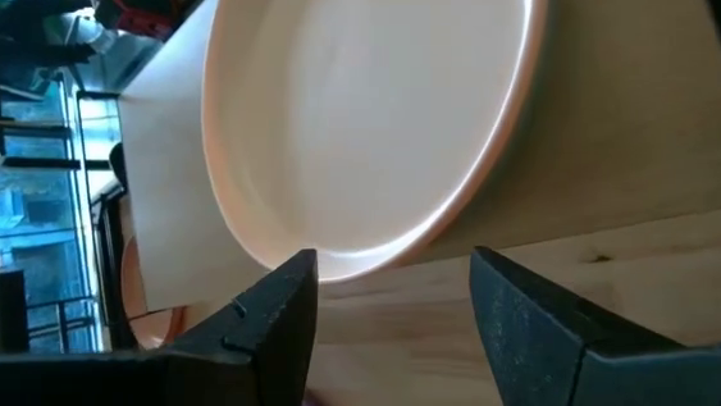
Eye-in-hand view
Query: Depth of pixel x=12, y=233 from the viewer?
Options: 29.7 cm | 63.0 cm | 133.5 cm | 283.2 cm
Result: 283.2 cm
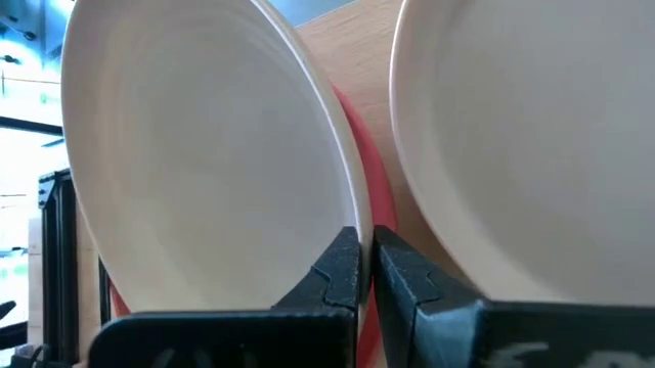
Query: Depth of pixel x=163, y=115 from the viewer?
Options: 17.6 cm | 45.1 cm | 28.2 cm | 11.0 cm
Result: 17.6 cm
